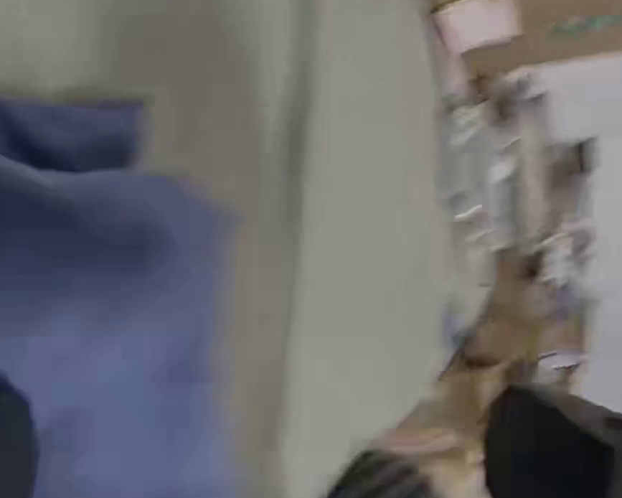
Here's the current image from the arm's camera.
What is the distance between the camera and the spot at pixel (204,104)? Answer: 15.6 cm
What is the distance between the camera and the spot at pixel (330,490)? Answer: 28.0 cm
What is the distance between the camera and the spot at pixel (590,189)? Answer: 235.7 cm
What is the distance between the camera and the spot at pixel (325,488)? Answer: 27.1 cm
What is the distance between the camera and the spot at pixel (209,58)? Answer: 15.6 cm
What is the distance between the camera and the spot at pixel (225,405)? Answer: 17.5 cm
